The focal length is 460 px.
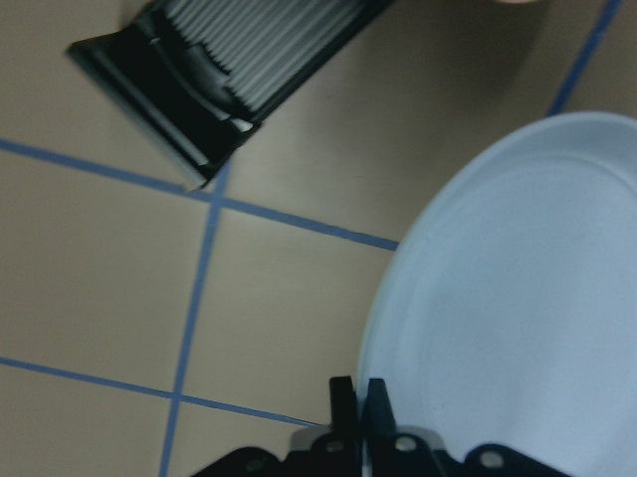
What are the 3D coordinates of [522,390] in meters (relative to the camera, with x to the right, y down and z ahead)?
(0.089, 0.067, 0.205)

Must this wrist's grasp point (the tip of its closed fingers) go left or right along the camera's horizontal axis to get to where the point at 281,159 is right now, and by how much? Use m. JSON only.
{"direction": "left", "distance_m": 0.045}

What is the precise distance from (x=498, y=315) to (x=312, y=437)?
0.10 m

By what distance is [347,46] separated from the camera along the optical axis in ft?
1.13

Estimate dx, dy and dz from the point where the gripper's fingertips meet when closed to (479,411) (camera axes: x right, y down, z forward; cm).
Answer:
(5.6, 1.7, 4.1)

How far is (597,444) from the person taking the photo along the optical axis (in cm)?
21.9

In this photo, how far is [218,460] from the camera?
0.11 m

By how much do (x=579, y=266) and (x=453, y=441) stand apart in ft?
0.30

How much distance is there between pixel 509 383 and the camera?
0.663 feet

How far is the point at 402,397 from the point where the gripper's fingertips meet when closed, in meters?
0.03

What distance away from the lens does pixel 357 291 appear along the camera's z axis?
44.1 cm

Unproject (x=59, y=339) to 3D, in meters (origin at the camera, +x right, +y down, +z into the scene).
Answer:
(-0.263, 0.099, 0.462)

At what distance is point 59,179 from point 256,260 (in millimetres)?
178

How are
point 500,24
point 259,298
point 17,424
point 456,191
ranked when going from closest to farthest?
1. point 456,191
2. point 500,24
3. point 259,298
4. point 17,424

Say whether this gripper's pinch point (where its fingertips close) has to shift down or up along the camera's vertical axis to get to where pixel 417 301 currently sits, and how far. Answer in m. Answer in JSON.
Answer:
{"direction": "up", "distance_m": 0.033}

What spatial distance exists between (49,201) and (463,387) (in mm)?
367

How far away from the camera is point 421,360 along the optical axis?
18.8 cm

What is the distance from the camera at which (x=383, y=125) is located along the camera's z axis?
371 mm

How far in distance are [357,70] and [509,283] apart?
0.740ft

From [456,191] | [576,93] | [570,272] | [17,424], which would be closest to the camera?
[456,191]

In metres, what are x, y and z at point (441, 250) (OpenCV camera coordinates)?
(0.047, 0.004, 0.180)

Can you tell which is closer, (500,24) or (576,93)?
(500,24)

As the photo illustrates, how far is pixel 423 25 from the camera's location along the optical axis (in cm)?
33.7

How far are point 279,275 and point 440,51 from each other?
234mm

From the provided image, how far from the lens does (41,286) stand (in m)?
0.43

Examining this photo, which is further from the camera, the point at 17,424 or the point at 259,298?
the point at 17,424
